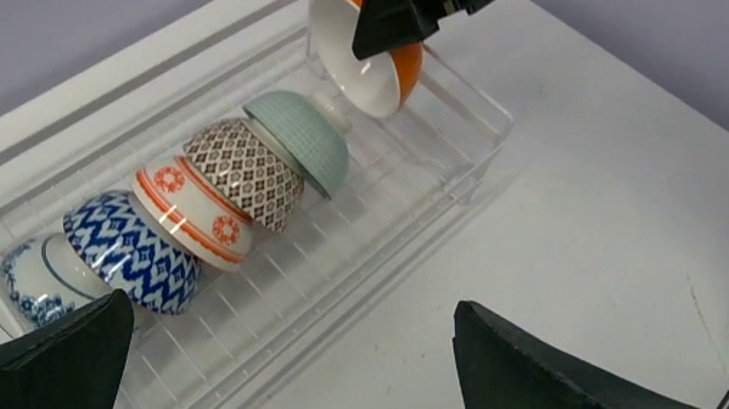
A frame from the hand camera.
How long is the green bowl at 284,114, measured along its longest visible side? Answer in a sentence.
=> The estimate for the length of the green bowl at 284,114 is 3.8 inches.
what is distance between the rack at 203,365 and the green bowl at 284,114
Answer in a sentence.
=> The distance of the rack at 203,365 from the green bowl at 284,114 is about 8.9 inches.
